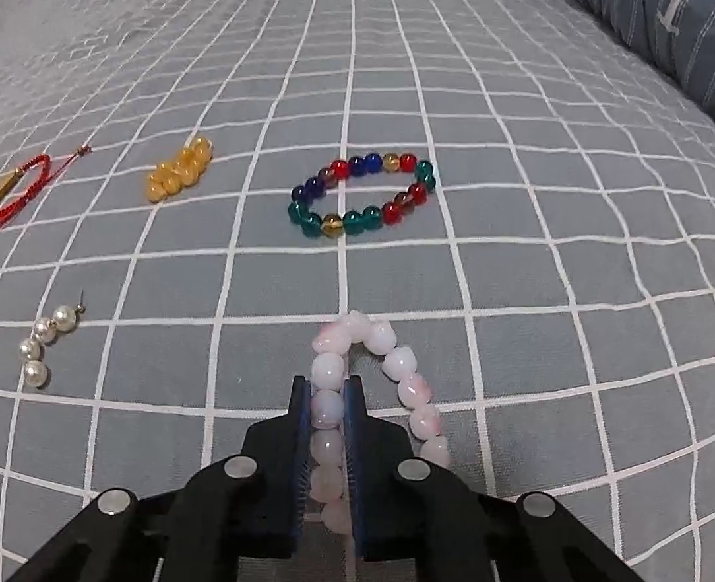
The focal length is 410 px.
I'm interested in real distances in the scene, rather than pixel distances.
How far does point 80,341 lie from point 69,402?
0.096ft

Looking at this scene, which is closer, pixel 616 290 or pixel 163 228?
pixel 616 290

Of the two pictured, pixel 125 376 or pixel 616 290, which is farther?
pixel 616 290

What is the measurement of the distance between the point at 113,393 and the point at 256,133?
0.17 m

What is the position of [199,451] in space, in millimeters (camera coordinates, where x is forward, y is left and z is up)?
(129, 56, -58)

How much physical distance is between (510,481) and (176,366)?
0.433 feet

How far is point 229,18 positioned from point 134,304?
419 millimetres

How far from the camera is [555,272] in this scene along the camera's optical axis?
170mm

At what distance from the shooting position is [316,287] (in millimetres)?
167

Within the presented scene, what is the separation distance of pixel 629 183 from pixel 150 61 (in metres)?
0.44

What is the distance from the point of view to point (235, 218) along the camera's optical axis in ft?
0.62

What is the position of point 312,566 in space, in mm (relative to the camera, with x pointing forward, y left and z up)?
(111, 13, -90)

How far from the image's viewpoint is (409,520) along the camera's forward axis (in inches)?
2.50

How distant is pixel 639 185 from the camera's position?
200 millimetres

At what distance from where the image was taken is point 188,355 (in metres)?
0.15

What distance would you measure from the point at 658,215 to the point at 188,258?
25.7cm

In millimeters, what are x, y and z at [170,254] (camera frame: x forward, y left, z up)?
(177, 88, 18)

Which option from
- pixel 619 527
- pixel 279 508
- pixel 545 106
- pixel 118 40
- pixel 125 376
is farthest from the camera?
pixel 118 40

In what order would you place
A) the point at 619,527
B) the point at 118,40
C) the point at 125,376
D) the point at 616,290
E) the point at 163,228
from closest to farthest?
1. the point at 619,527
2. the point at 125,376
3. the point at 616,290
4. the point at 163,228
5. the point at 118,40

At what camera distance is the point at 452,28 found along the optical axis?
0.36 meters

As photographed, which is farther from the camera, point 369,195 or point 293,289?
point 369,195

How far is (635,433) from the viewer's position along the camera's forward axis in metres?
0.13

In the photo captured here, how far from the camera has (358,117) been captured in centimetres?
24.0
